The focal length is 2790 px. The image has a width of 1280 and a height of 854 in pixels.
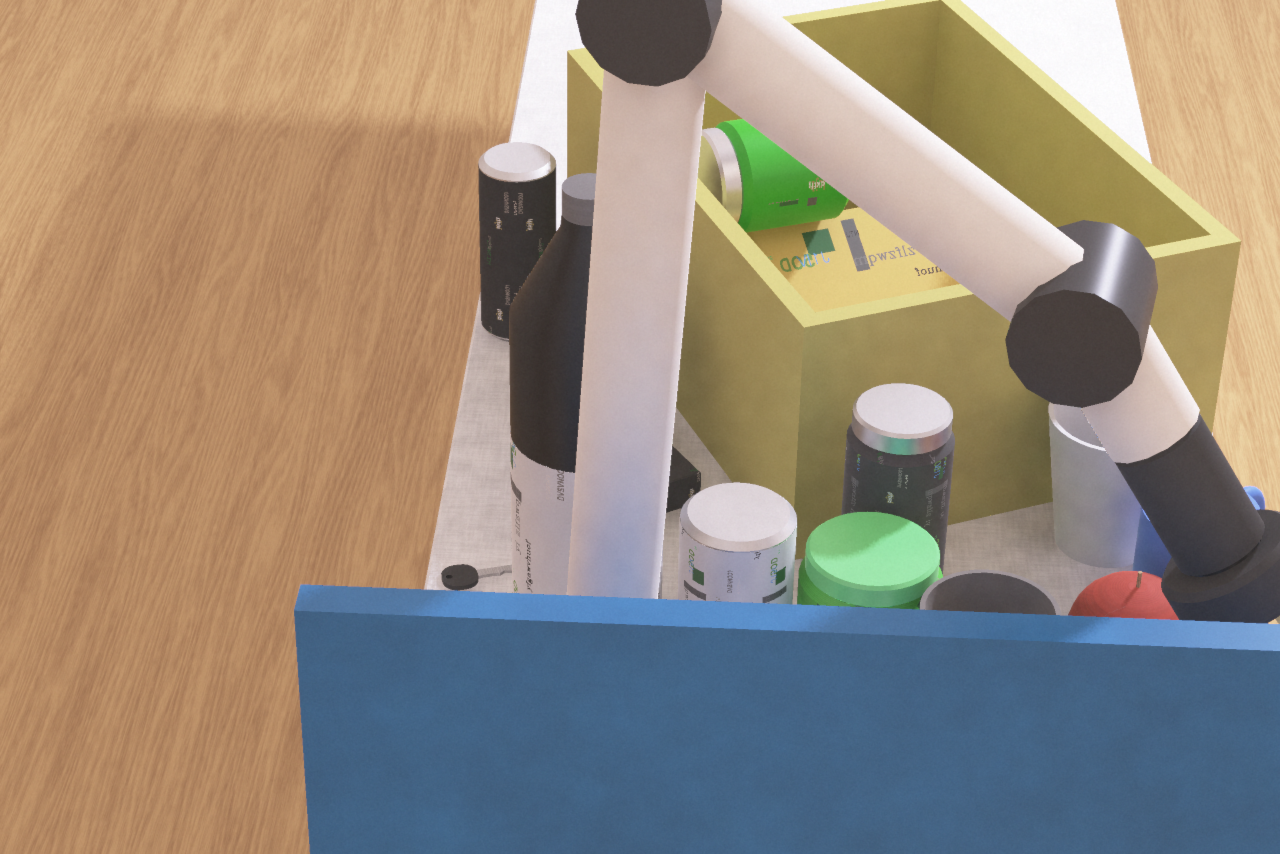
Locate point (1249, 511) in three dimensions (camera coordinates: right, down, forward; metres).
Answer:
(0.288, 0.040, 1.322)

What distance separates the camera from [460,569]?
5.656 ft

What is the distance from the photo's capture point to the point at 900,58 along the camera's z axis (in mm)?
2053

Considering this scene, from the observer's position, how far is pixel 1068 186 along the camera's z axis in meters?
1.913

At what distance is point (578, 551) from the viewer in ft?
4.647

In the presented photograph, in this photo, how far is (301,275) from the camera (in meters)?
3.338

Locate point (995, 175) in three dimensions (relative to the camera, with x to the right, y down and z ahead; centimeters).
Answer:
(25.6, -18.1, 201.2)

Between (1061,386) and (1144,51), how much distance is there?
270.6 cm

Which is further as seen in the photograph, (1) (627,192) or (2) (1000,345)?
(2) (1000,345)

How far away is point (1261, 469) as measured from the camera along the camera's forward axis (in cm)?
302.0

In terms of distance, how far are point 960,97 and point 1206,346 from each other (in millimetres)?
346

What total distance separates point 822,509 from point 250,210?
186.8 centimetres

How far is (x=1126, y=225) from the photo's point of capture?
6.064 feet

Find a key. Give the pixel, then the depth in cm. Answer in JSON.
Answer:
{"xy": [469, 575], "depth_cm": 171.9}

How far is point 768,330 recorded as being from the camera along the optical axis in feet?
5.588

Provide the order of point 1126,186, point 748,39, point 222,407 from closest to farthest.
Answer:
point 748,39 → point 1126,186 → point 222,407

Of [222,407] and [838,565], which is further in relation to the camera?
[222,407]

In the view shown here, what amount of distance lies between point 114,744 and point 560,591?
112.6cm
